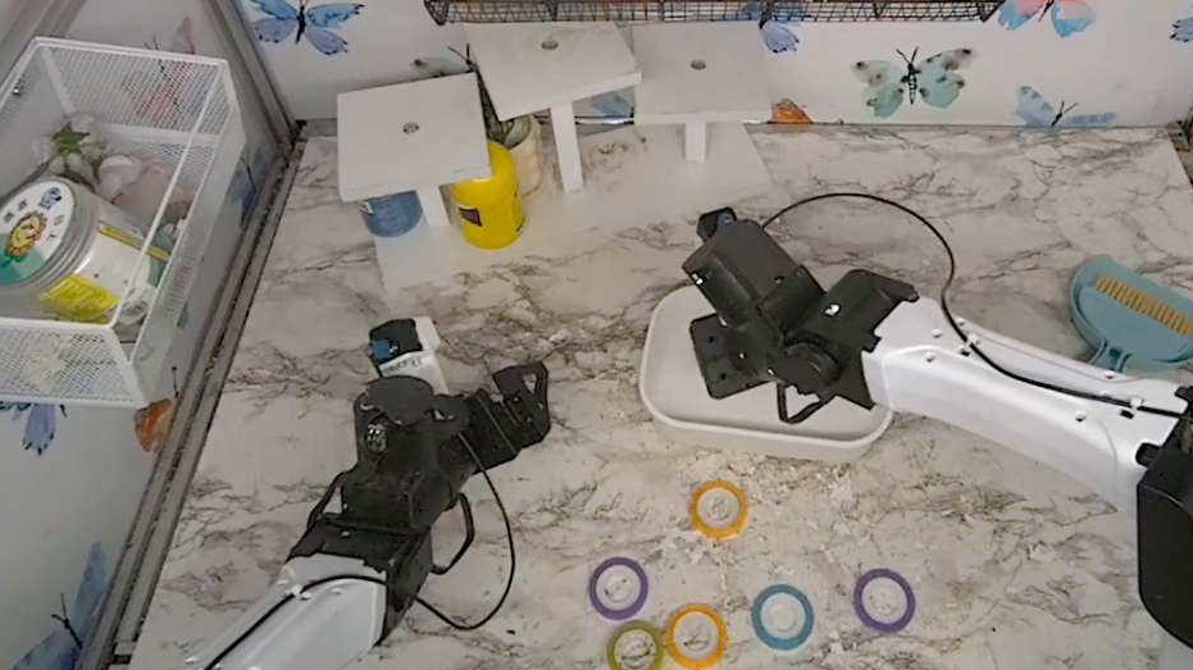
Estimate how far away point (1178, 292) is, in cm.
108.3
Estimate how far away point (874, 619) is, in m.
0.85
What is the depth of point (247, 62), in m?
1.15
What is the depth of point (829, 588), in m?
0.87
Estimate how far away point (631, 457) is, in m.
0.96
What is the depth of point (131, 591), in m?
0.92
